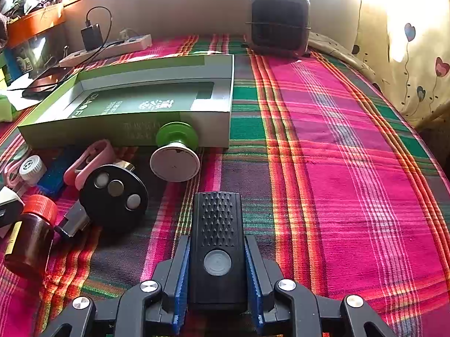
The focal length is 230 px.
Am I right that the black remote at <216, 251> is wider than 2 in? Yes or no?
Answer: no
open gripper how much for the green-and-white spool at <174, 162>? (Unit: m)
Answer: 0.026
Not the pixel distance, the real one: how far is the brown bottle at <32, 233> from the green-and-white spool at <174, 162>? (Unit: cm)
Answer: 10.8
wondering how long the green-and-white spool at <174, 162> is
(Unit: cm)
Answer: 4.4
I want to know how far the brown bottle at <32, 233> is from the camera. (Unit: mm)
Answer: 106
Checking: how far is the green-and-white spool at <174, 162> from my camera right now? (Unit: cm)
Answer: 14.9
